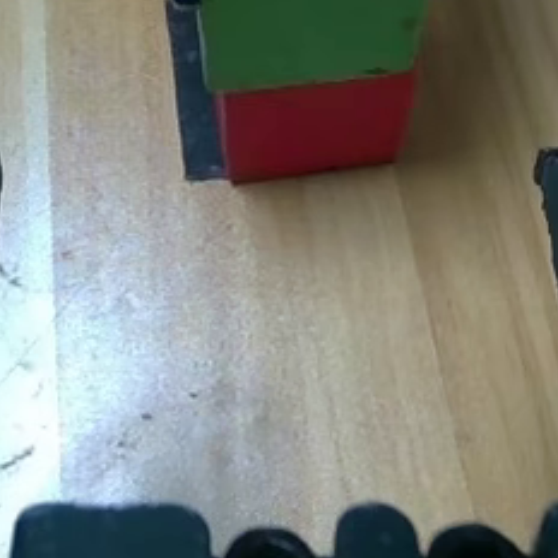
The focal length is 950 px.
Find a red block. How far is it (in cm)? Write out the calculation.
Position in the image: (282, 133)
Opposite edges: (223, 139), (406, 117)
Size in the image = √((406 - 223)² + (139 - 117)²) = 184 px
Actual size ≈ 3.9 cm
Depth = focal length × actual size / size in the image = 950 × 3.9 / 184 = 20.1 cm
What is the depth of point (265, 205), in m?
0.215
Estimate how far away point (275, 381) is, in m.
0.195
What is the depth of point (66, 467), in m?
0.189
